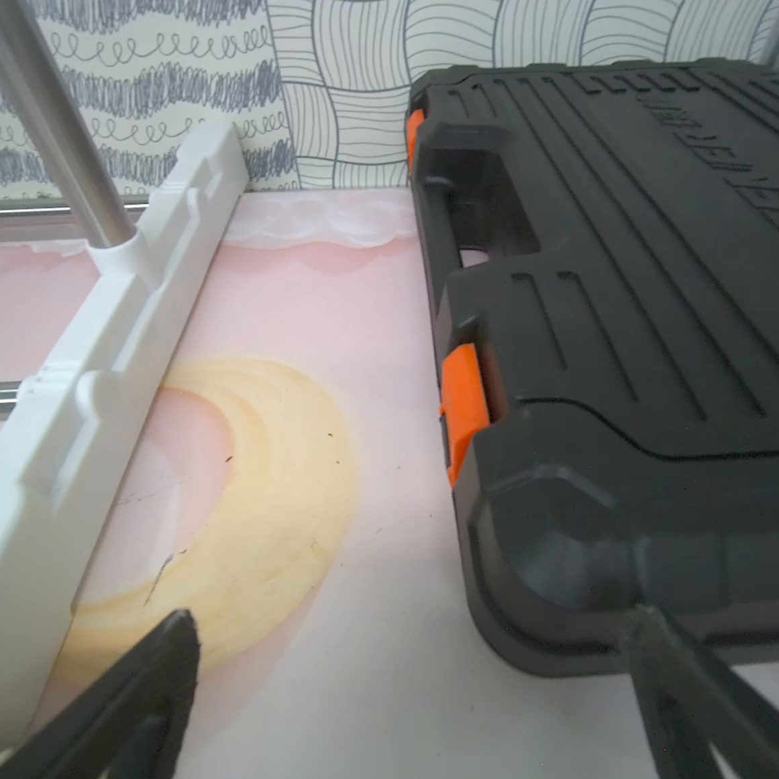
The distance from the fingertips to the black tool case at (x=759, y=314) is 6.1 inches.
